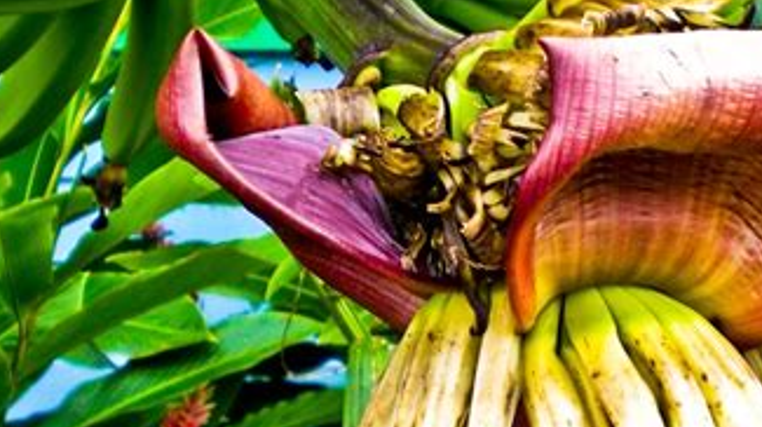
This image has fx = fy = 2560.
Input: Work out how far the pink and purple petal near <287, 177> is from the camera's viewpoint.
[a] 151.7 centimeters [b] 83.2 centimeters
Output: [b]
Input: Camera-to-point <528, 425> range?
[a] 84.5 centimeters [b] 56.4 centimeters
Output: [a]
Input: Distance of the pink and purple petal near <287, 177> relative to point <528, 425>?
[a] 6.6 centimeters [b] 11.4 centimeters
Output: [b]
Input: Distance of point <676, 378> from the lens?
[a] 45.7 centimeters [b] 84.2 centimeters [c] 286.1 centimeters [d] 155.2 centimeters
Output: [b]
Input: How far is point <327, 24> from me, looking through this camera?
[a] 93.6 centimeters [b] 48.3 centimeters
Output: [a]
